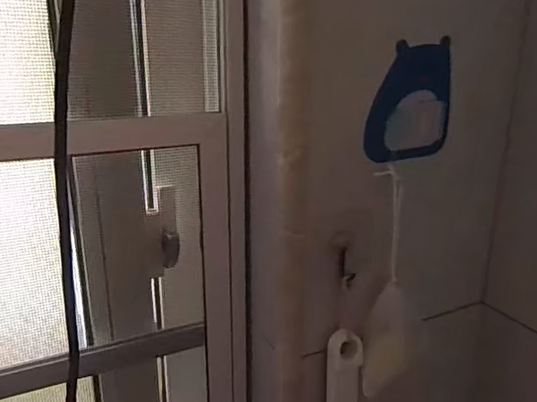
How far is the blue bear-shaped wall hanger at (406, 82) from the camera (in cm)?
40.4
